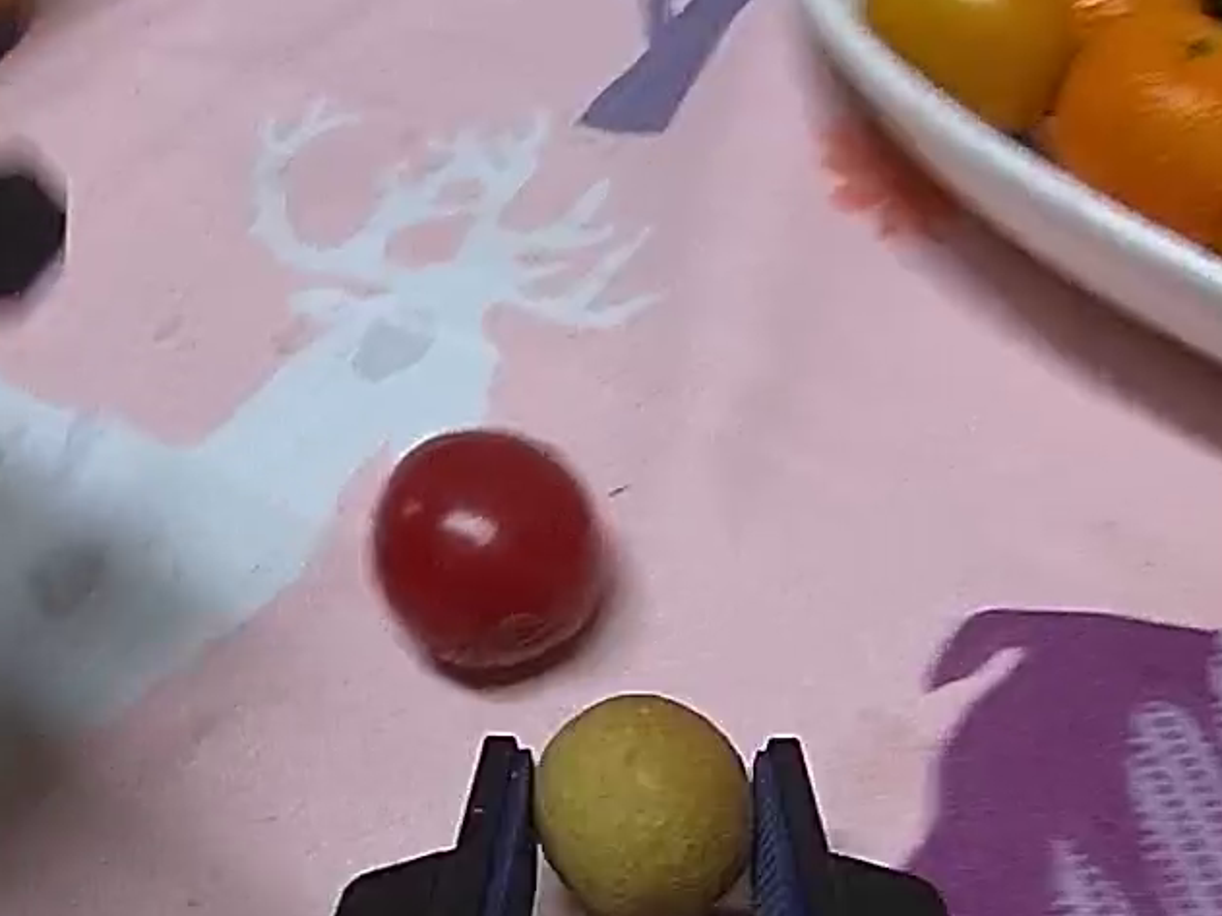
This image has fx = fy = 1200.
Sliding a ruler held flat across the picture from its bottom edge upward, which of the small yellow fruit at column 641, row 785 or the red tomato at column 492, row 558 does the ruler reach first?
The small yellow fruit.
Suppose the photo is turned upside down. Does the small yellow fruit at column 641, row 785 end up nearer the top than the red tomato at column 492, row 558?
Yes.
